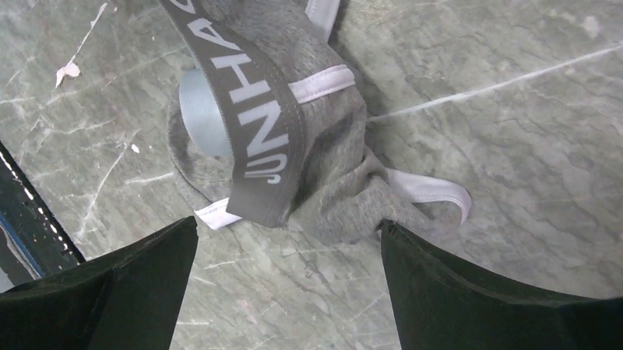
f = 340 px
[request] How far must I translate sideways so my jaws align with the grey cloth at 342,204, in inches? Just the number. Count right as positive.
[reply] 1.0
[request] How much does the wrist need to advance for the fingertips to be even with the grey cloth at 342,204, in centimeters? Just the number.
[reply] 1.1
